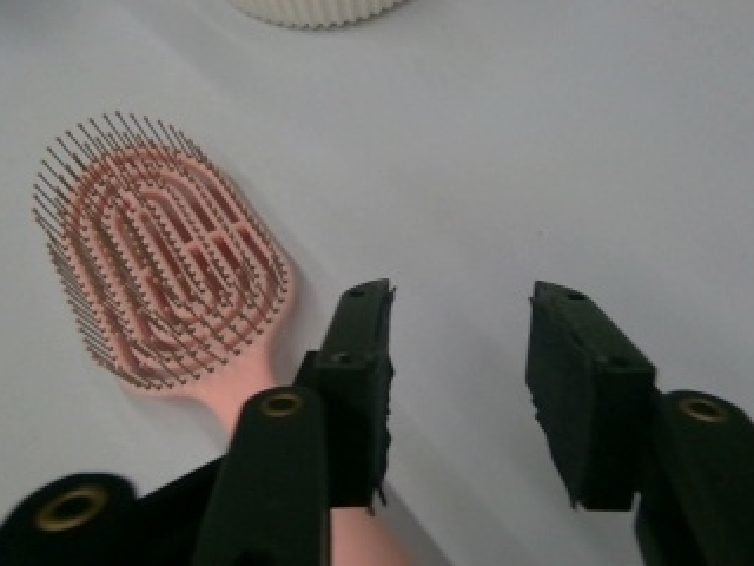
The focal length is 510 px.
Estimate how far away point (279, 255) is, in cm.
19.9
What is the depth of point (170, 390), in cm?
16.5
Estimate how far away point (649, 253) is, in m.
0.193
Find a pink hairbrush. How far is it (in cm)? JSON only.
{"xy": [168, 255], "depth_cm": 19.6}
